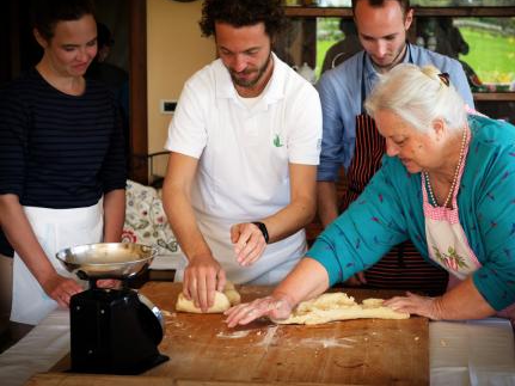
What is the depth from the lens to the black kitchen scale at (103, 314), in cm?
162.7
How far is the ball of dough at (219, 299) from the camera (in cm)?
208.0
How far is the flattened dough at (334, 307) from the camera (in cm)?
204.9
